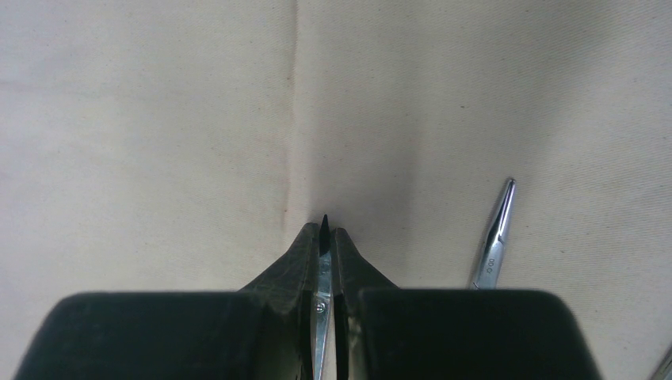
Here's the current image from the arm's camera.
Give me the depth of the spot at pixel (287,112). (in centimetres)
13.7
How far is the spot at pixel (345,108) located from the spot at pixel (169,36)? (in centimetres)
8.1
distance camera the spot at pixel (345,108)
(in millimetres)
130
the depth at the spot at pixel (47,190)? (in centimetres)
19.4
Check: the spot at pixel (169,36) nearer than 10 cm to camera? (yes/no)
No.
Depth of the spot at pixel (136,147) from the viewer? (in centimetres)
16.5
